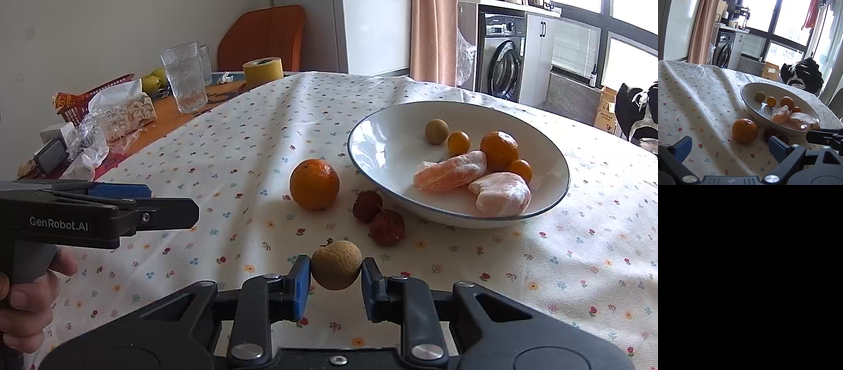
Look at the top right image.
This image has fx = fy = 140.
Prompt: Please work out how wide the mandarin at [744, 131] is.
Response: The mandarin at [744, 131]: about 4.3 cm.

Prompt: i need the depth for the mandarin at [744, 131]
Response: The depth is 21.7 cm.

